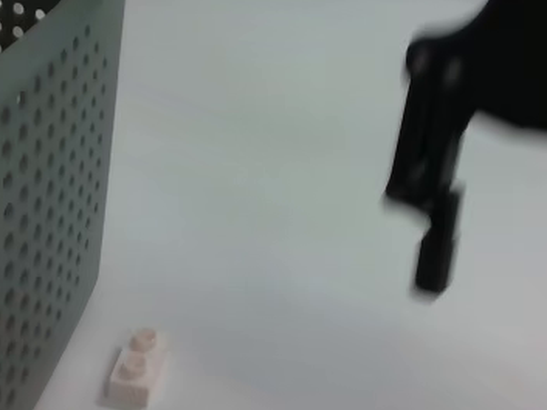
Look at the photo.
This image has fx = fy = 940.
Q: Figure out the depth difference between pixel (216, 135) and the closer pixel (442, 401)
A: 14.4 centimetres
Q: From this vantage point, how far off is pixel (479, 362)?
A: 40.2 centimetres
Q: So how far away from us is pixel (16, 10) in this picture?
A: 37.1 centimetres
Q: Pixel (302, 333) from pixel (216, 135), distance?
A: 16.1 centimetres
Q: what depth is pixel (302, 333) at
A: 40.0 centimetres
